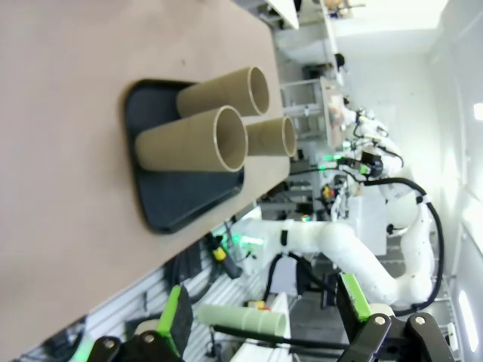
Do you know how wide the cup @ <207, 141> is, in mm? Use a full sentence.

The estimated width of the cup @ <207, 141> is 72 mm.

